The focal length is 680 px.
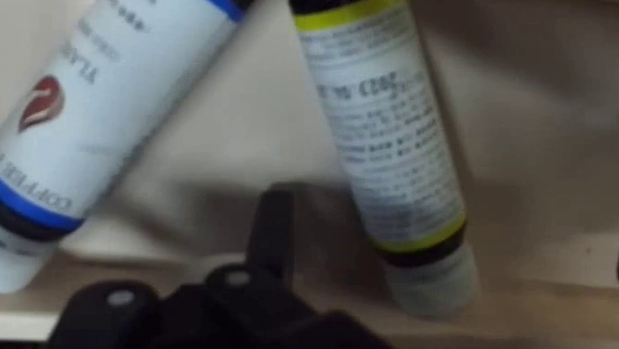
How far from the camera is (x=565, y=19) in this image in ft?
0.515

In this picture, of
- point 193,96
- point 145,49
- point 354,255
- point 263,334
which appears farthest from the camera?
point 354,255

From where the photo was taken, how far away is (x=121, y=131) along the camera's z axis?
0.416 ft

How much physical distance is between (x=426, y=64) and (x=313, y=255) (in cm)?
5.3

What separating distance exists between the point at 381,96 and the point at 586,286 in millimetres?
89

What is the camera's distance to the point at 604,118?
0.168 m

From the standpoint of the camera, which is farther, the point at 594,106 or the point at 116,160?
the point at 594,106

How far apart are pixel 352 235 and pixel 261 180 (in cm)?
2.7

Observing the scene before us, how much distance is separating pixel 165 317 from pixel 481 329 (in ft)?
0.276

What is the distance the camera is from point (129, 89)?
4.88 inches

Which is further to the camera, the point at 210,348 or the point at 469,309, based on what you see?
the point at 469,309

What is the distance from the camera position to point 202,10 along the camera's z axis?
0.122m

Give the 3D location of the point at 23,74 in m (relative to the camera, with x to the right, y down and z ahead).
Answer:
(-0.058, -0.020, 0.140)

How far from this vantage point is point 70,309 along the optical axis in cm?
10.9

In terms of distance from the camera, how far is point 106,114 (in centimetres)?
12.5

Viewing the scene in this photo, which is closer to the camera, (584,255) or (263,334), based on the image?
(263,334)

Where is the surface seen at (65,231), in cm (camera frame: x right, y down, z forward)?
(-4.8, 1.1, 13.6)

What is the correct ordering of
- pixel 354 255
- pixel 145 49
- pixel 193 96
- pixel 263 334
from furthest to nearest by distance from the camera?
pixel 354 255 → pixel 193 96 → pixel 145 49 → pixel 263 334

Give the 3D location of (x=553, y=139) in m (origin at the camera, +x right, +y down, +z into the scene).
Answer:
(0.061, -0.009, 0.167)

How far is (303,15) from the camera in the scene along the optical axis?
0.132m

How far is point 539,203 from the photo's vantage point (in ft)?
0.566

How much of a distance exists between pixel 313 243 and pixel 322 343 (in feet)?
0.235

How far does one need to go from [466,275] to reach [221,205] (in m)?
0.060
